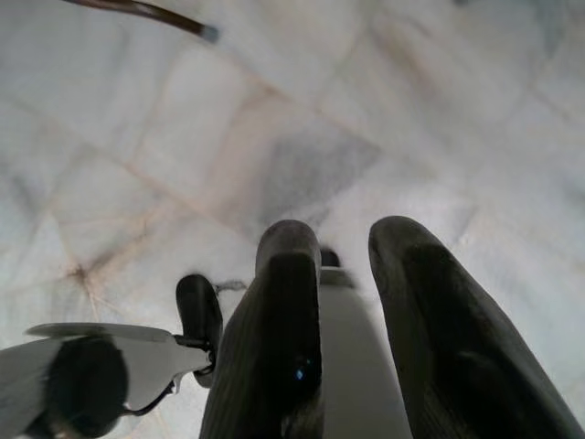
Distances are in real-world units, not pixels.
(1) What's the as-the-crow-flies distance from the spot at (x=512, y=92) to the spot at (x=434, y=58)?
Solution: 5.5 inches.
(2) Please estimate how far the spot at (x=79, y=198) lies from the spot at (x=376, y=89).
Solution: 22.8 inches.
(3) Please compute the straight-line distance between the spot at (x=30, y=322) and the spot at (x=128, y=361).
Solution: 18.7 inches.
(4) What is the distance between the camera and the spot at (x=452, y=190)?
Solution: 24.5 inches.
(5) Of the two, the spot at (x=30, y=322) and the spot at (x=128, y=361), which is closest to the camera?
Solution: The spot at (x=128, y=361).
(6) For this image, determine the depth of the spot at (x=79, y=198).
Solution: 27.2 inches.
